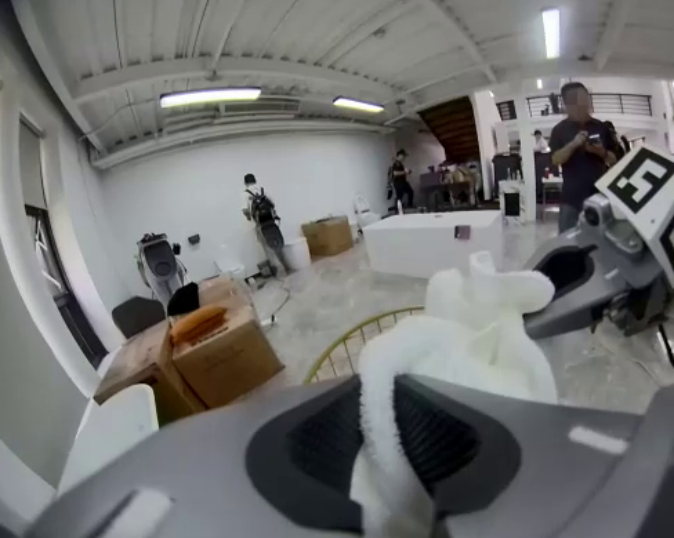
What's the distance to the surface at 290,247 from the camera position?
3.33m
How far into the scene is the surface at 202,208, counting from the camera?
2.94m
From where this photo was taken, how far away is the surface at 296,373?
1.28m
how far is it the surface at 202,208 to the surface at 323,271
2.13m
I'd like the distance from the camera to the surface at 294,337.
1.68m
Please tell me the depth of the surface at 358,153 as seen from the camera.
4.59m
What depth would a depth sensor at the camera report for the surface at 323,271?
3.07m
